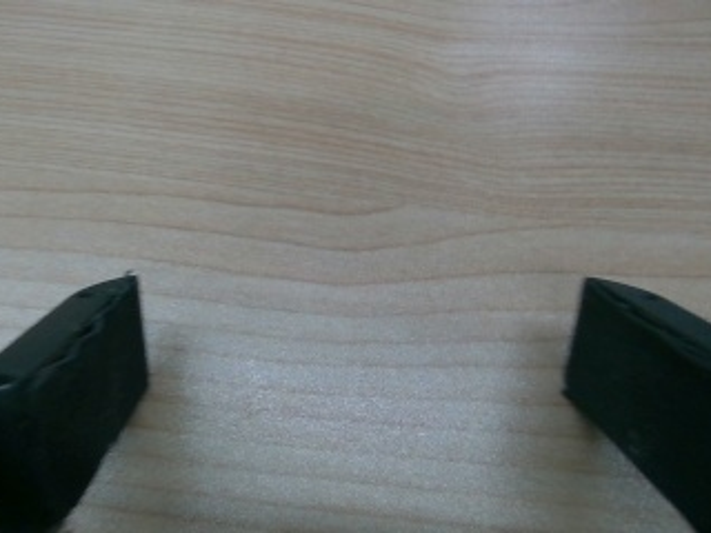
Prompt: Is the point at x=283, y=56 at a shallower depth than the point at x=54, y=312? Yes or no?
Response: No.

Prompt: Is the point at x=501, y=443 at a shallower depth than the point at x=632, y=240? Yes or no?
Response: Yes.

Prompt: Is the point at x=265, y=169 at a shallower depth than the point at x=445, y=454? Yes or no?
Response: No.

